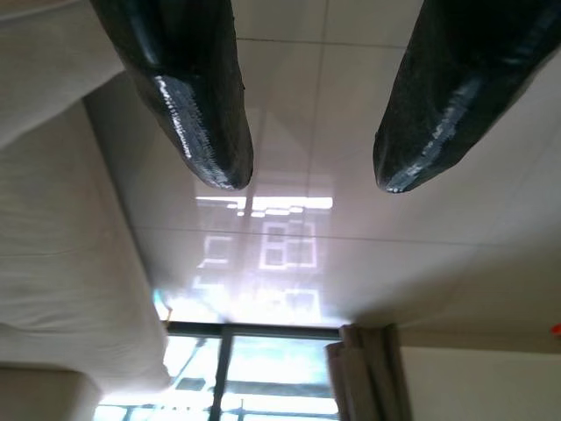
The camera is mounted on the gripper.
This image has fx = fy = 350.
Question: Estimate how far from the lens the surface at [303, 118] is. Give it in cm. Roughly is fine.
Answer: 84

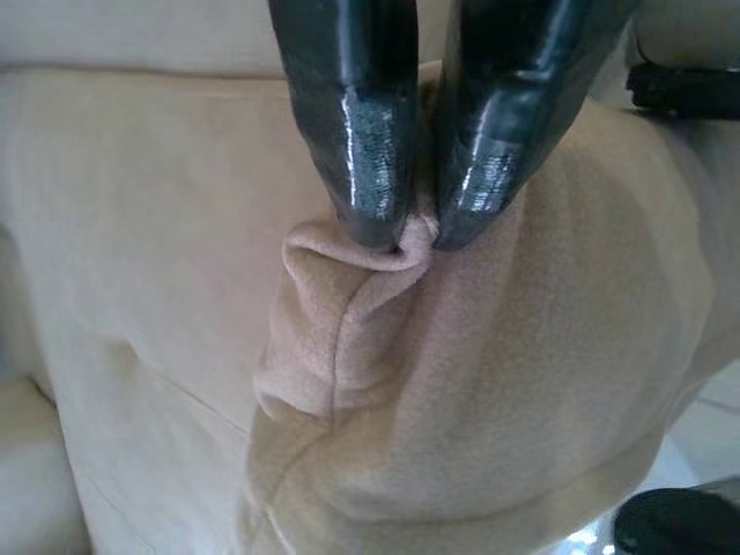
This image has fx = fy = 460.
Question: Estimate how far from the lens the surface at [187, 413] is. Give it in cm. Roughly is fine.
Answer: 42

